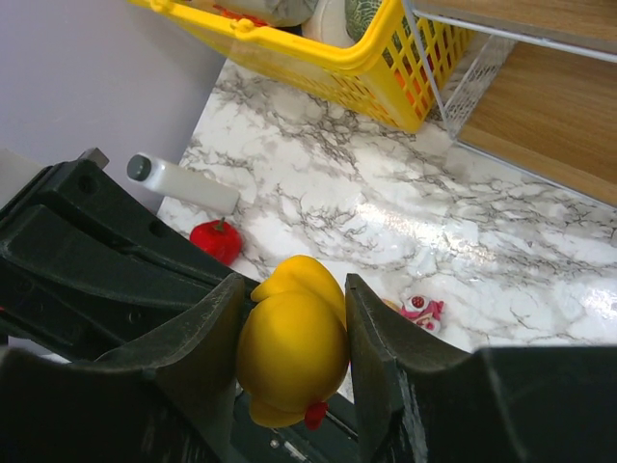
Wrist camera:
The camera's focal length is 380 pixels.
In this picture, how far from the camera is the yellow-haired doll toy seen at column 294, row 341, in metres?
Approximately 0.12 metres.
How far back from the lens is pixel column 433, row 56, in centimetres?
That's 42 centimetres.
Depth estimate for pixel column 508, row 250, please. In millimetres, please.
Around 436 millimetres.
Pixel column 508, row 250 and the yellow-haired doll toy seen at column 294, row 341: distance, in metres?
roughly 0.40 metres
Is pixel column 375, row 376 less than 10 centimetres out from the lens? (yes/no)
Yes
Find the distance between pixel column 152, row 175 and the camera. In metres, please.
Estimated at 0.52 metres.
